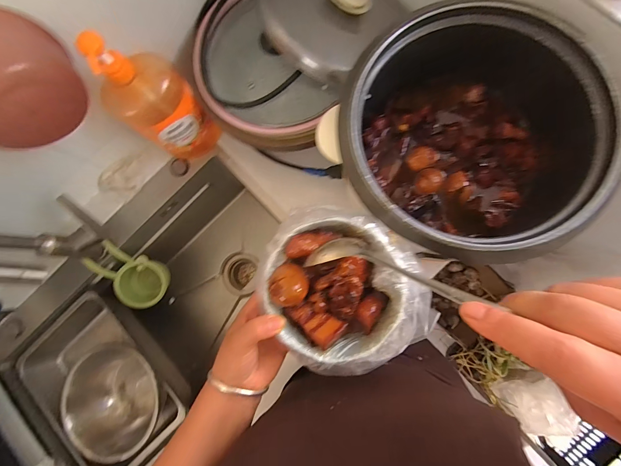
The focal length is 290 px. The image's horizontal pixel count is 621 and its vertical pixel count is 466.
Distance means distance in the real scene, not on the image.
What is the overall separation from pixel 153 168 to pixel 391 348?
582 mm

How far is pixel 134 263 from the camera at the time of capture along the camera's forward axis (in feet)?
2.078

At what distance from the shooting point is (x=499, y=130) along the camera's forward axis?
15.88 inches

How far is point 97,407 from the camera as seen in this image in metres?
0.603

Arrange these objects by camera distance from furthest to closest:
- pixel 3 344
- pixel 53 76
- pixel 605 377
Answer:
pixel 3 344, pixel 53 76, pixel 605 377

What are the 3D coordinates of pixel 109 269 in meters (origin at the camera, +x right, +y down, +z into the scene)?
(-0.432, 0.078, 0.624)

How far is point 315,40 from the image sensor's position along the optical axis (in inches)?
16.30

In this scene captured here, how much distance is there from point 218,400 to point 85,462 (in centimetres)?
50.0

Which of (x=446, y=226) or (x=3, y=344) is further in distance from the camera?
(x=3, y=344)

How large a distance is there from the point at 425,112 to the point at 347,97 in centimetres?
15.5

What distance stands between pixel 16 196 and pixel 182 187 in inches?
10.84

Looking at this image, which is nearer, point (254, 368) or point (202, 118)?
point (254, 368)

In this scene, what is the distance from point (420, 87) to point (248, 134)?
0.270 meters

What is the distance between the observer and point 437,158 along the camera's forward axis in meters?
0.421

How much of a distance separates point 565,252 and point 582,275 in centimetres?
5.5

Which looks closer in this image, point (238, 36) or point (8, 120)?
point (8, 120)

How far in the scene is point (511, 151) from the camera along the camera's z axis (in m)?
0.394

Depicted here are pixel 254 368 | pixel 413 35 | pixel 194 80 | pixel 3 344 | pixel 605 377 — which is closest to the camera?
pixel 605 377

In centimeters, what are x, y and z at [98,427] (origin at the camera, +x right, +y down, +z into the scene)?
(-42.4, 38.8, 58.0)

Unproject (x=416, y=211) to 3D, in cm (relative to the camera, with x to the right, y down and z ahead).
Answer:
(15.5, -3.1, 42.3)

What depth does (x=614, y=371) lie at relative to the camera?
12.3 centimetres

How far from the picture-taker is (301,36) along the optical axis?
0.409m

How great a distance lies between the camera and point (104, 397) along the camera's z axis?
62.2 cm
